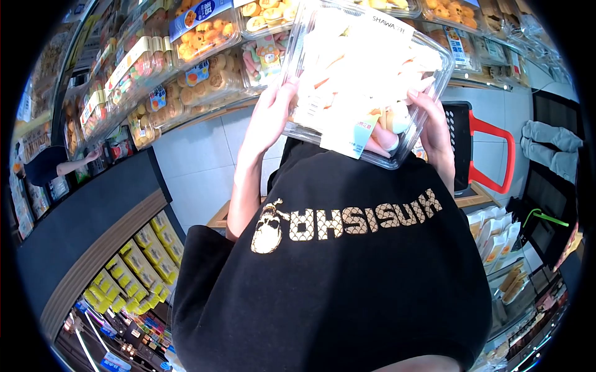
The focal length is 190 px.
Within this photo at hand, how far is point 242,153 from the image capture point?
0.838 ft

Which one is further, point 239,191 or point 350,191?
point 239,191

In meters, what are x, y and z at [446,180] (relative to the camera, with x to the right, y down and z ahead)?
(0.233, -0.015, 0.238)

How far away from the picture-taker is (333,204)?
227mm

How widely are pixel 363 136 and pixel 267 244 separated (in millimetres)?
186

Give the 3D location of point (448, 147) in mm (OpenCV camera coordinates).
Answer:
(214, -60, 207)

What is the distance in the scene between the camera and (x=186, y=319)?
146 mm

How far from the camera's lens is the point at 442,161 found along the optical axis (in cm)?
22.8

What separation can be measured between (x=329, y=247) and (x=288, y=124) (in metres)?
0.189

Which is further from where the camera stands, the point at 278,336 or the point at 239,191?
the point at 239,191

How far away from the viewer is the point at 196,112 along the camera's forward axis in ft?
2.276

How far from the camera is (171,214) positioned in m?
1.717

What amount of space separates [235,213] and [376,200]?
0.226m

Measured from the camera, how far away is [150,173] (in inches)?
56.31

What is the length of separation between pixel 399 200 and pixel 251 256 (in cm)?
20.2

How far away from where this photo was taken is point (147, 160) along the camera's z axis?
136.9cm

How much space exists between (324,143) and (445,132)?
0.176 metres

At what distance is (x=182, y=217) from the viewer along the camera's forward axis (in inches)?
71.53

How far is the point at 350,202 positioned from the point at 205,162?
1.524 m

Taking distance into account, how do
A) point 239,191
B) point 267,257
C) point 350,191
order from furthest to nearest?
point 239,191
point 350,191
point 267,257

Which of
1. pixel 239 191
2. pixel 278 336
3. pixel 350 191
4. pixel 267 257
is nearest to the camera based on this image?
pixel 278 336

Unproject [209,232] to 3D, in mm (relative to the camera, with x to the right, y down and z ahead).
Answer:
(-148, 72, 284)
